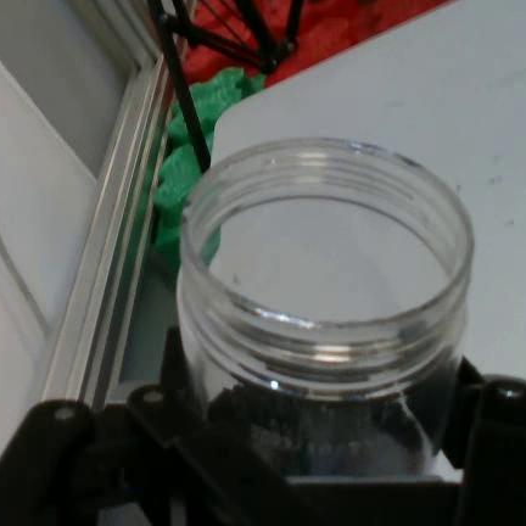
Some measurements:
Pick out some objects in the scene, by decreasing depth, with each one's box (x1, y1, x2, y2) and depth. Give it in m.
red plastic bag: [183, 16, 257, 84], 1.079 m
green plastic bag: [172, 67, 246, 118], 0.993 m
green plastic bag: [246, 74, 265, 96], 0.980 m
green plastic bag: [168, 88, 244, 146], 0.969 m
red plastic bag: [265, 17, 356, 88], 0.922 m
green plastic bag: [153, 134, 213, 216], 0.903 m
green plastic bag: [158, 212, 181, 229], 0.895 m
green plastic bag: [153, 225, 180, 272], 0.887 m

